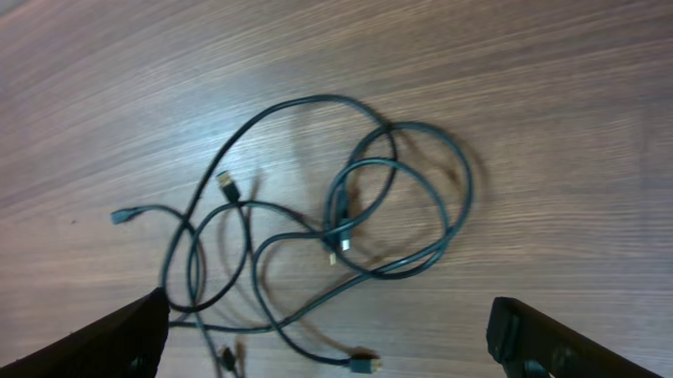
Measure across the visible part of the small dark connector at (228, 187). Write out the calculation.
True span ~ 3.5 cm
Edge pixels: (221, 174), (236, 202)
Span in the image = sqrt((236 - 221)**2 + (202 - 174)**2) = 32 px
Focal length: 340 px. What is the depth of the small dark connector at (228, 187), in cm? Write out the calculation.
Distance = focal length * true span / span in the image = 340 * 3.5 / 32 = 37.2 cm
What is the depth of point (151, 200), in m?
0.40
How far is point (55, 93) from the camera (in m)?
0.44
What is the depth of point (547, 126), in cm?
25.2
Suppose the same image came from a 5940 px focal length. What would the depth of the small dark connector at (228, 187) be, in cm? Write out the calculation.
Distance = focal length * true span / span in the image = 5940 * 3.5 / 32 = 649.7 cm
